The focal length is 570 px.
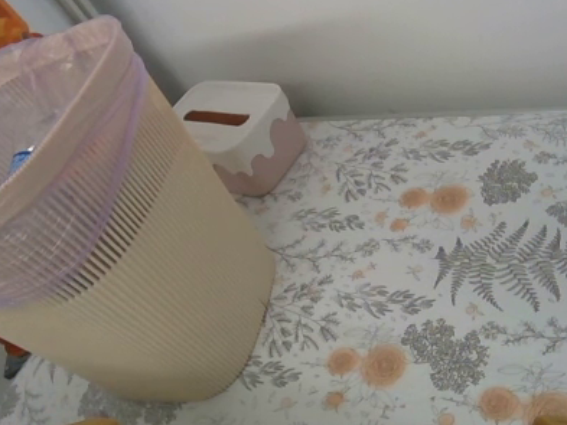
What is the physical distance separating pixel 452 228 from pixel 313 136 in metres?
0.279

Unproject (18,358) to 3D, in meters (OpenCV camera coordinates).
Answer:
(-0.377, 0.208, 0.822)

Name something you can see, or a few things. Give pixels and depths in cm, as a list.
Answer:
- counter (510, 255): 50.6 cm

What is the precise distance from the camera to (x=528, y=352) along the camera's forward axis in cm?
43.9

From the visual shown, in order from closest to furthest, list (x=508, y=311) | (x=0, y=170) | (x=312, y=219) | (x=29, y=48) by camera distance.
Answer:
(x=508, y=311) → (x=29, y=48) → (x=0, y=170) → (x=312, y=219)

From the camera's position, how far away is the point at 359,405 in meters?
0.481

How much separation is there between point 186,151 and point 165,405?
0.267 m

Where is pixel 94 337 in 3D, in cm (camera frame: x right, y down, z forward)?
(-15.4, 10.3, 47.0)

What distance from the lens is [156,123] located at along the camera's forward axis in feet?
1.563

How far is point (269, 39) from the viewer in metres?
0.802

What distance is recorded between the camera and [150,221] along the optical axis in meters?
0.460

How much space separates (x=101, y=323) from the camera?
0.458m

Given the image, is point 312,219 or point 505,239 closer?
point 505,239

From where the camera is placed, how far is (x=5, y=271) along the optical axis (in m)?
0.401

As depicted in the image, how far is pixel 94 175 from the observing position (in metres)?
0.413

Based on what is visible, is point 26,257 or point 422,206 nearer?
point 26,257

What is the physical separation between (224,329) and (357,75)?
40.6cm

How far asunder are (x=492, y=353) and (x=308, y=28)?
0.484 m
